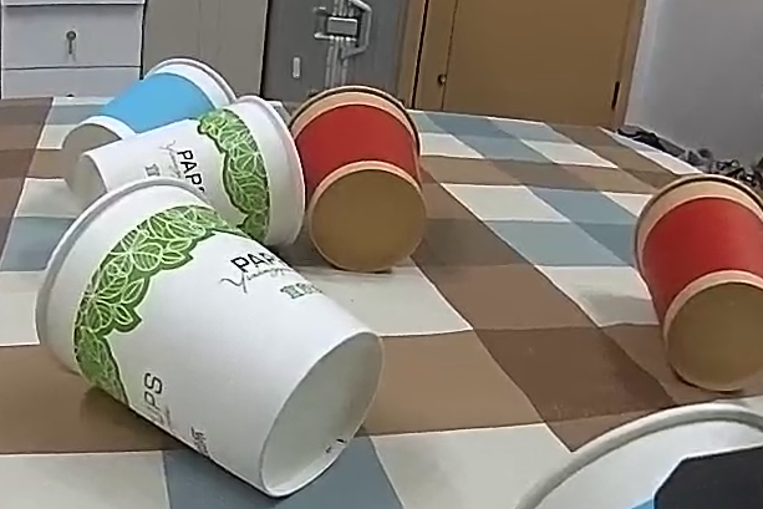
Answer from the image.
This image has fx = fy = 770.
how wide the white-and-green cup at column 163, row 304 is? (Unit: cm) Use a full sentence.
The real width of the white-and-green cup at column 163, row 304 is roughly 6.4 cm.
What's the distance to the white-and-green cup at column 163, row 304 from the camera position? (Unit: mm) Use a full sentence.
In this image, the depth of the white-and-green cup at column 163, row 304 is roughly 221 mm.
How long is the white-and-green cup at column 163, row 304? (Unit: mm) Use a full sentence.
The actual length of the white-and-green cup at column 163, row 304 is close to 112 mm.
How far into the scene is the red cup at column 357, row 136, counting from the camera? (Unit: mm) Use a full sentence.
In this image, the depth of the red cup at column 357, row 136 is roughly 397 mm.
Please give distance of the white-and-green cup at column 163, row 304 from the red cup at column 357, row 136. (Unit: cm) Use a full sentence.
The white-and-green cup at column 163, row 304 and the red cup at column 357, row 136 sit about 21.0 cm from each other.
